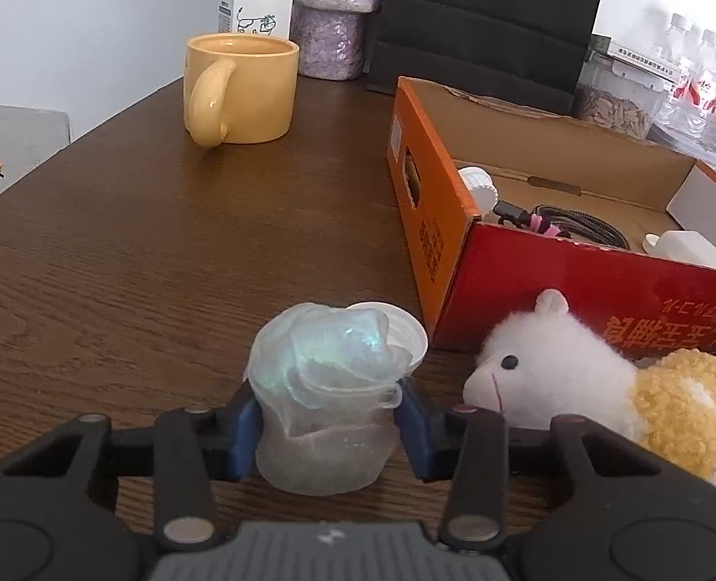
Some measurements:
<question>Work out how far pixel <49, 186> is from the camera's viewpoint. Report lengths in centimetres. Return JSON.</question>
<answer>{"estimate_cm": 28.4}</answer>
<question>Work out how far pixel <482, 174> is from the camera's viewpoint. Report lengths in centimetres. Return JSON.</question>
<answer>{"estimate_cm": 30.4}</answer>
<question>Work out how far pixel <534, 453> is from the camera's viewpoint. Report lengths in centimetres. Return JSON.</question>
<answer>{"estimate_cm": 9.5}</answer>
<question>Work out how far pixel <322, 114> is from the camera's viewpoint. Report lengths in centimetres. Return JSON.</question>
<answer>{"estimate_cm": 46.1}</answer>
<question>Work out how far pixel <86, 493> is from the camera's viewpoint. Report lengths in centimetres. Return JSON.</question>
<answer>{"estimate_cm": 6.4}</answer>
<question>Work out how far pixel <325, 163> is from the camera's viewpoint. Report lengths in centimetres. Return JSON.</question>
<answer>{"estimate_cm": 37.2}</answer>
